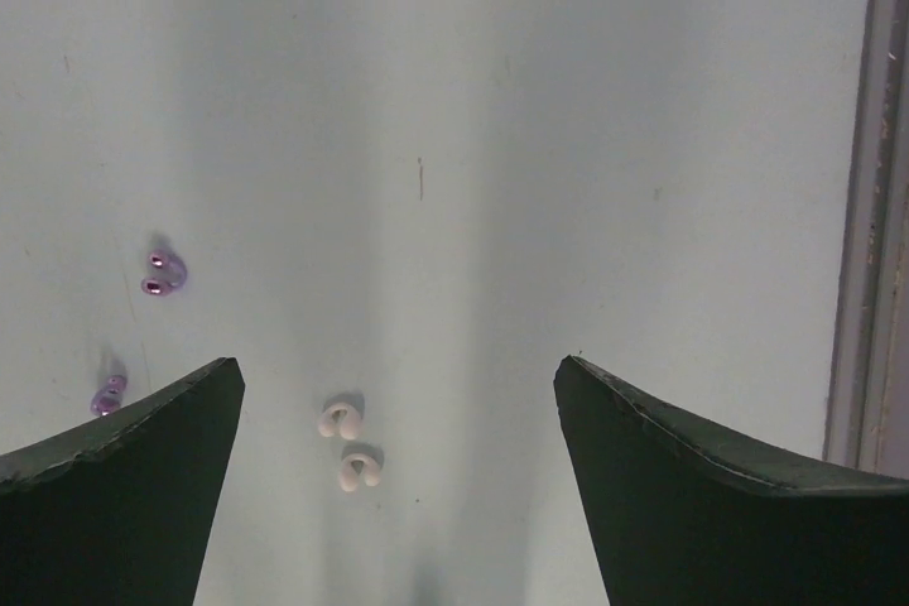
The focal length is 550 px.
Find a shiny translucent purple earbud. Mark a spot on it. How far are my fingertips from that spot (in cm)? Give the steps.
Where the fingertips would meet: pixel (397, 367), depth ≈ 14.9 cm
Shiny translucent purple earbud: pixel (162, 284), depth ≈ 35.3 cm
Ahead = object depth − fingertip depth = 35.3 − 14.9 = 20.4 cm
Right of the fingertips ≈ -15.4 cm
Down from the fingertips ≈ -3.1 cm
Total distance = √(ahead² + right² + down²) = √(20.4² + (-15.4)² + (-3.1)²) = 25.7 cm
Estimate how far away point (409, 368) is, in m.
0.35
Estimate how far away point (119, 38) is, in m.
0.34
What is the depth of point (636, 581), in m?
0.10
